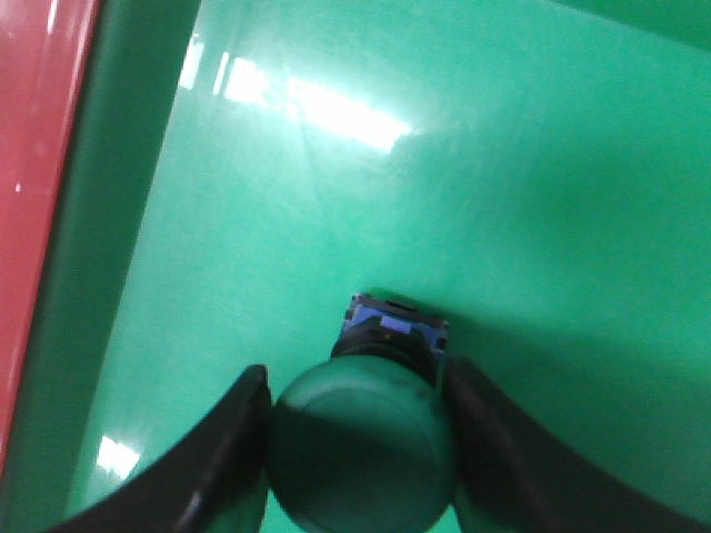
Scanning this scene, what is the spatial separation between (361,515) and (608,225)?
0.369 feet

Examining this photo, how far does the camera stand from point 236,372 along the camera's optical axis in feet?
0.63

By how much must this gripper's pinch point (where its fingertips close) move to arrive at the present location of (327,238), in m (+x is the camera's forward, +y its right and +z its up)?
(0.062, -0.011, 0.037)

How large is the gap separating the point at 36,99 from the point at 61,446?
0.12 meters

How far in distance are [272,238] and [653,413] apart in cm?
13.1

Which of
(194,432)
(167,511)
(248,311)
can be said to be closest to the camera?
(167,511)

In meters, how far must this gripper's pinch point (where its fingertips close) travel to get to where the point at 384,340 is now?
0.02

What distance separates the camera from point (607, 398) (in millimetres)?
171

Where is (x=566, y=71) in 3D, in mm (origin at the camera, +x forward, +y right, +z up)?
(160, 62, 53)

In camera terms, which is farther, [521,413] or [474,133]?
[474,133]

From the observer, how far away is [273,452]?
0.334 feet

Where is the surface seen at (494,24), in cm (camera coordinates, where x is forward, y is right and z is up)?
(16.1, 4.2, 6.7)

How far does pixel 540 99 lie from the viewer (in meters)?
0.16

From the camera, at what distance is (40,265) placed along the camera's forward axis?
16.0 cm

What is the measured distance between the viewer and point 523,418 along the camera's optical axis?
0.09m

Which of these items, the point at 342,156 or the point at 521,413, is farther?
the point at 342,156

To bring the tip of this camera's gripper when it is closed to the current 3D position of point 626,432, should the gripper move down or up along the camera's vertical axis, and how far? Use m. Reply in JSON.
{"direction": "down", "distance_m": 0.024}

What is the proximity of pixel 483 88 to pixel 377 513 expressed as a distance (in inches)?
4.76

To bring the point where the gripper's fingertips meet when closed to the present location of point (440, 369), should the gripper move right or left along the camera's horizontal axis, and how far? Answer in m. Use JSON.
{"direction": "right", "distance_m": 0.024}

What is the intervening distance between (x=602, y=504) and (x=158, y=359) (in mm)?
164

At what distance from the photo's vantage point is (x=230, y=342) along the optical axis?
0.19 meters

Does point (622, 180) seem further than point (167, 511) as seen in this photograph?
Yes

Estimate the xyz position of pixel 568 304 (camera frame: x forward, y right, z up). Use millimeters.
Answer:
(169, 66, -16)

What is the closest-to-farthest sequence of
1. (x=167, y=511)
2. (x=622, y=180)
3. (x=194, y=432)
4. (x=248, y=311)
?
(x=167, y=511) < (x=194, y=432) < (x=622, y=180) < (x=248, y=311)

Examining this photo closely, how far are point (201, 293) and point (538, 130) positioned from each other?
0.12 meters

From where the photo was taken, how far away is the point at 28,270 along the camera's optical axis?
0.16 m

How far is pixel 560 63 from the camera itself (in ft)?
0.52
